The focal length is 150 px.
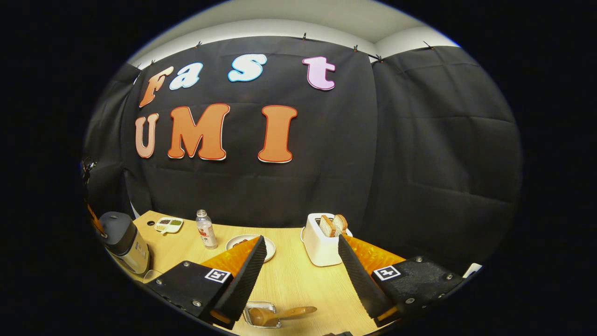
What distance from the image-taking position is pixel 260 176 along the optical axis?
71.1cm

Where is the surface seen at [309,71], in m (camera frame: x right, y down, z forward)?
(0.056, -0.619, 0.642)

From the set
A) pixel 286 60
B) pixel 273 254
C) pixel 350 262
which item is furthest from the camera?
pixel 286 60

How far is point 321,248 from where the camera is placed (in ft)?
1.356

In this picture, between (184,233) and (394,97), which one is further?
(394,97)

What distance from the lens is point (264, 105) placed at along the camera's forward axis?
643 mm

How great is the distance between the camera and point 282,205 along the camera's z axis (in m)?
0.761

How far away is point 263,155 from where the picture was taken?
0.696 m

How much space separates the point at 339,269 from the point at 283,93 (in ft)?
2.936

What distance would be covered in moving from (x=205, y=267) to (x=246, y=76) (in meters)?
0.840

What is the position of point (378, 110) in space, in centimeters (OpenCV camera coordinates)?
(48.9, -42.8, 76.3)

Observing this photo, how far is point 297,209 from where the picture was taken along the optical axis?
2.560 feet

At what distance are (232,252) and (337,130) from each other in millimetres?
756

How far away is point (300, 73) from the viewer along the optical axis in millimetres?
637

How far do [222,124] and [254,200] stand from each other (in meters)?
0.462

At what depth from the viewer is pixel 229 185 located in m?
0.692

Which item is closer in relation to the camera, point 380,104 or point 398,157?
point 398,157
